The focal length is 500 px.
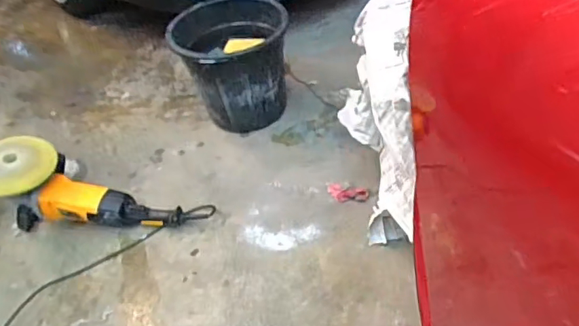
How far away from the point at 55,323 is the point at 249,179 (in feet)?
1.692

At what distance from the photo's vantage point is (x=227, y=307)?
1.032 m

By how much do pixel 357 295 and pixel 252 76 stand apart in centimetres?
60.2

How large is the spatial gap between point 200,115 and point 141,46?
20.37 inches

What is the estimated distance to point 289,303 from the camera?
101.6 centimetres

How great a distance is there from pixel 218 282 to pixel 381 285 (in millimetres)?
345

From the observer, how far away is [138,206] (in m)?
1.197

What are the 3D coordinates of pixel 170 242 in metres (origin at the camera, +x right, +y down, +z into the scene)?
(-0.271, 0.182, 1.178)

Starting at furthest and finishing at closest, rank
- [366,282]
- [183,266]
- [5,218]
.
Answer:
[5,218] → [183,266] → [366,282]

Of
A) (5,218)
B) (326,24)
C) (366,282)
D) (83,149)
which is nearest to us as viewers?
(366,282)

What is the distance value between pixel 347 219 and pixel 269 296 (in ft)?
0.815

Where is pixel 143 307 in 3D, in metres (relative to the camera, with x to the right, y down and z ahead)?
(-0.300, 0.299, 1.067)

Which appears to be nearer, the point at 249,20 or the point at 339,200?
the point at 339,200

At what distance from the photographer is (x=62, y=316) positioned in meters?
1.072

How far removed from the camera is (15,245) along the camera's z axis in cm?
124.2

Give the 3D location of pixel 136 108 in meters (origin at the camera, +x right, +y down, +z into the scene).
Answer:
(-0.457, -0.165, 1.535)

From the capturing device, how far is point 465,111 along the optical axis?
433 millimetres

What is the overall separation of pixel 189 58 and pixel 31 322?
662 millimetres

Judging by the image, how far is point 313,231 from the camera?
113.3cm

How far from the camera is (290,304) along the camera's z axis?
3.331 ft

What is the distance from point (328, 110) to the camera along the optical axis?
4.774ft

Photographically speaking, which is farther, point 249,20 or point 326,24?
point 326,24

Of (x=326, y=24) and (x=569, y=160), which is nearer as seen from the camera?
(x=569, y=160)
